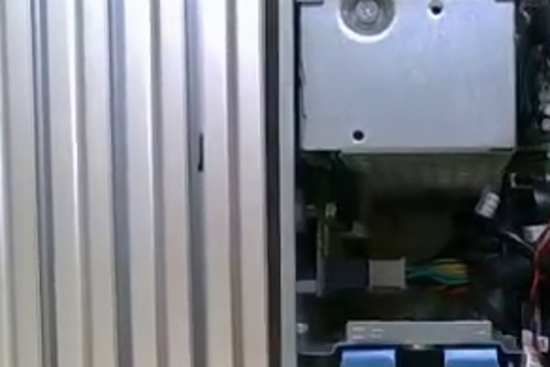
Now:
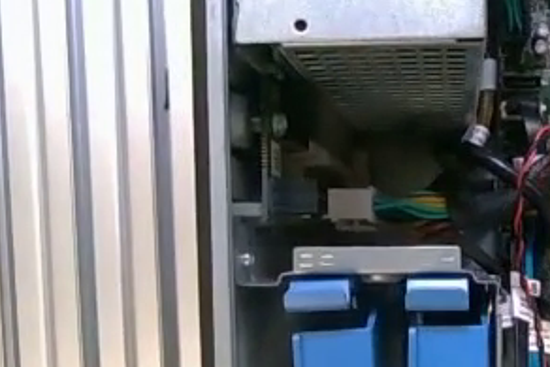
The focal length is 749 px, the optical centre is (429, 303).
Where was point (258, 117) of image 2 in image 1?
[313, 205]
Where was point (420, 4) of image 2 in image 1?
[460, 119]
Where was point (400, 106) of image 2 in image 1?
[426, 184]
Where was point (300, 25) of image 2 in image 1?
[358, 135]
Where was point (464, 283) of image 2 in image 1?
[494, 353]
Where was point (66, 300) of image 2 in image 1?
[105, 348]
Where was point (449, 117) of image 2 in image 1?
[468, 190]
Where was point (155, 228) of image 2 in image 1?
[189, 282]
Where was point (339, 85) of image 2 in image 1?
[379, 173]
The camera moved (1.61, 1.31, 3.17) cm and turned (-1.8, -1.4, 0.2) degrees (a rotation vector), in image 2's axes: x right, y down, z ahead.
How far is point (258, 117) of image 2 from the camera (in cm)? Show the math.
In image 1: (313, 205)
Lens distortion: small
With the camera's turn undone = (313, 205) rotated by (1.8, 1.4, -0.2) degrees = (331, 182)
Shift in x = 331 - 258 = 73 px
Pixels from centre = 331 - 429 = -98 px
Depth = (focal length · move right - pixels from centre · move ahead) / shift = (749 · 1.61 - (-98) · 3.17) / 73 = (1205.89 - (-310.66)) / 73 = 1516.55 / 73 = 20.8 cm
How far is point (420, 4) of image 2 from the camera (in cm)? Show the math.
In image 1: (460, 119)
Lens distortion: small
With the camera's turn undone = (460, 119) rotated by (1.8, 1.4, -0.2) degrees = (478, 93)
Shift in y = 93 - 4 = 89 px
Pixels from centre = 93 - 303 = -210 px
Depth = (focal length · move down - pixels from centre · move ahead) / shift = (749 · 1.31 - (-210) · 3.17) / 89 = (981.19 - (-665.7)) / 89 = 1646.89 / 89 = 18.5 cm
